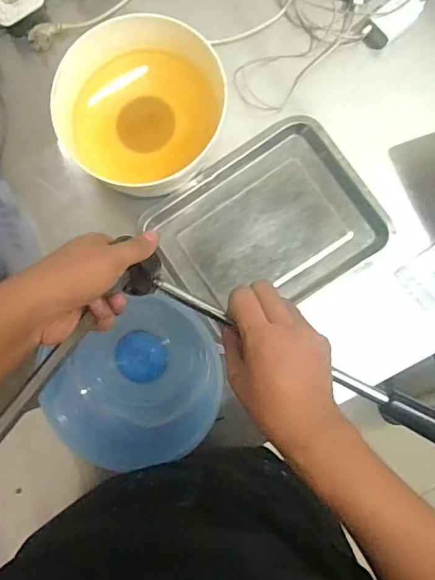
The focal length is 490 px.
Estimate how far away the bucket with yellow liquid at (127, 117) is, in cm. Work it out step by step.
Endpoints: (138, 14), (138, 196)
Real size ≈ 25.5 cm
Apparent size = 196 - 14 = 182 px
Depth = focal length · real size / apparent size = 490 · 25.5 / 182 = 68.7 cm
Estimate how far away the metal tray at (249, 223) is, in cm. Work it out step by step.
Endpoints: (173, 283), (351, 165)
Real size ≈ 31.2 cm
Apparent size = √((351 - 173)² + (283 - 165)²) = 214 px
Depth = focal length · real size / apparent size = 490 · 31.2 / 214 = 71.4 cm
